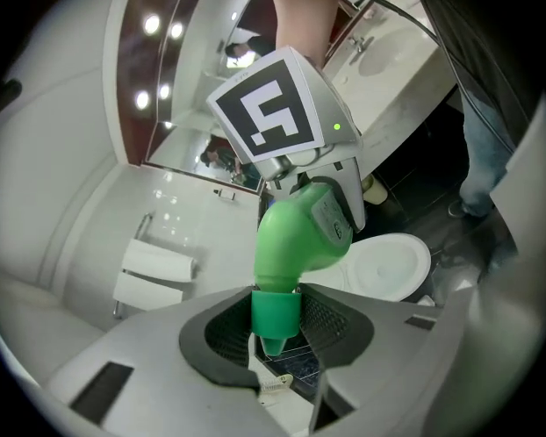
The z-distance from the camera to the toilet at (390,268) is 58.1 cm.
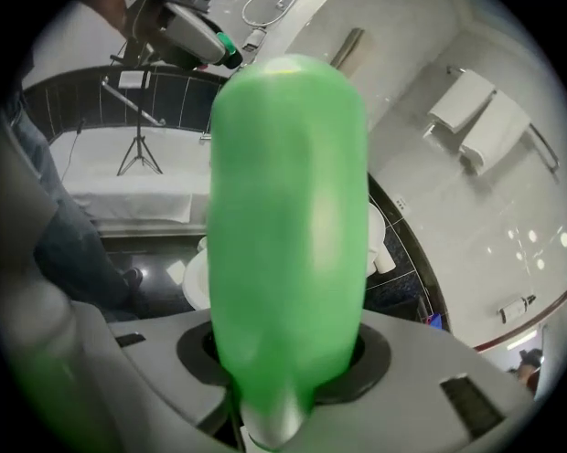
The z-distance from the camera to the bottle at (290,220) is 4.8 cm.
